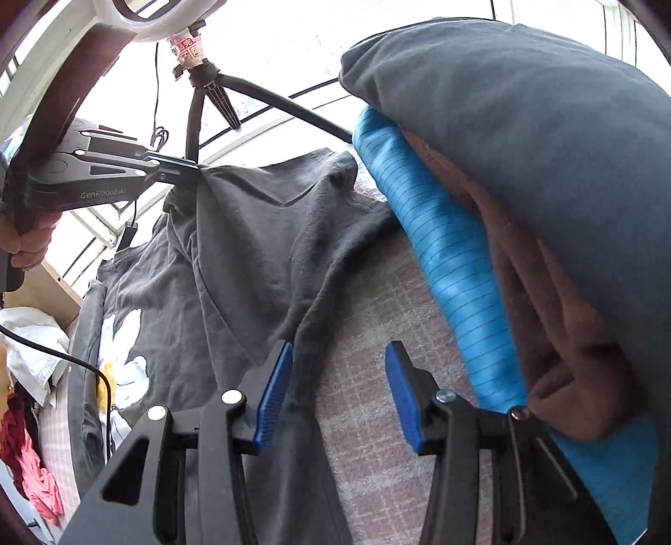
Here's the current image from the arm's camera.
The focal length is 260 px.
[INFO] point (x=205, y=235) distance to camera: 18.1 cm
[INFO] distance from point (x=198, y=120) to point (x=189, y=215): 9.7 cm
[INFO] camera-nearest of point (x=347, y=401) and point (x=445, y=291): point (x=445, y=291)
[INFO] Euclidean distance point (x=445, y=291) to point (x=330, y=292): 7.8 cm
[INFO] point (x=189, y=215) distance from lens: 21.4 cm
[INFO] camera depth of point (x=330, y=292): 16.5 cm
